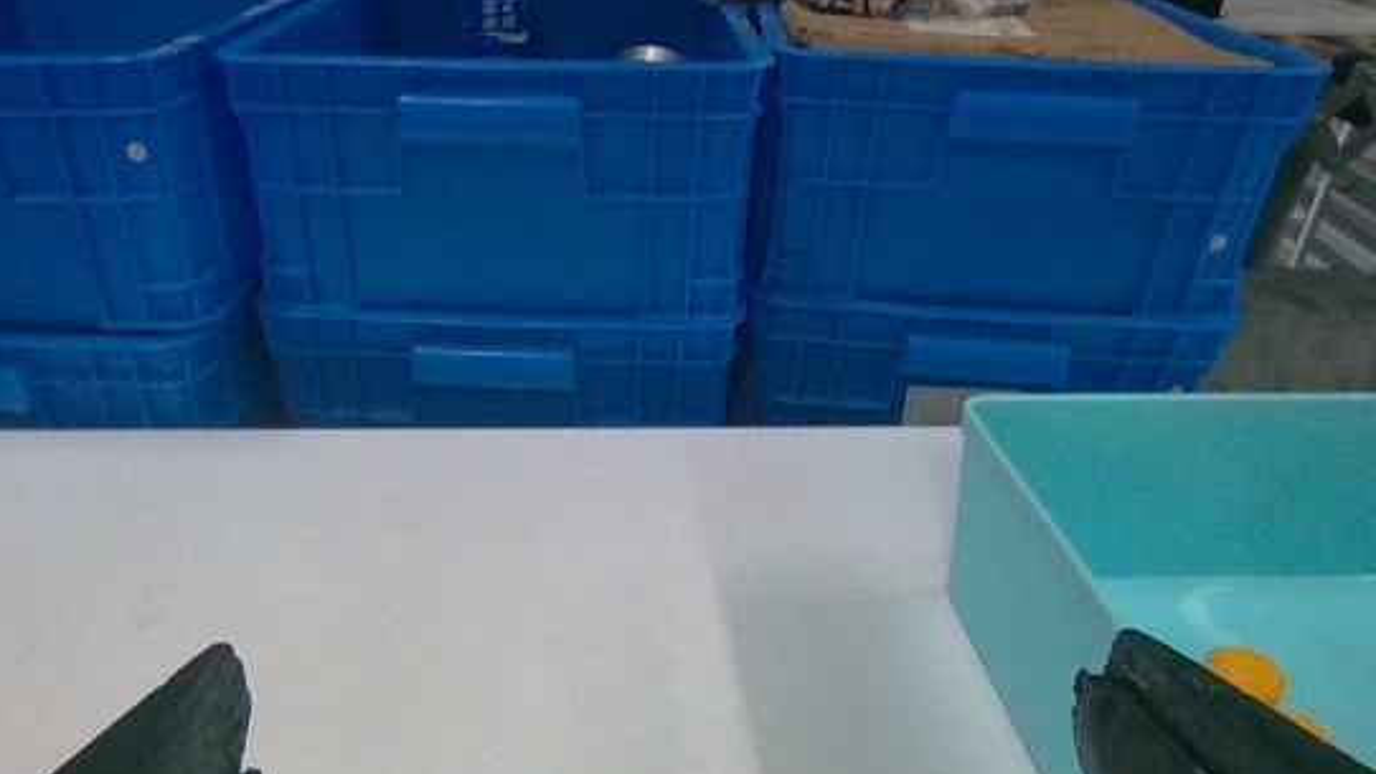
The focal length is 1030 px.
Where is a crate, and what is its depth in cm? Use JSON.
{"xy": [572, 178], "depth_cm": 60.1}
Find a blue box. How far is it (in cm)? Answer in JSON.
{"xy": [922, 178], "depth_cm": 63.0}
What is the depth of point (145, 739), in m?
0.08
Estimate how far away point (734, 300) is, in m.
0.65
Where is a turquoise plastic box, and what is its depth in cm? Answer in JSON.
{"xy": [1204, 567], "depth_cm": 49.5}
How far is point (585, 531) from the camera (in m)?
0.54
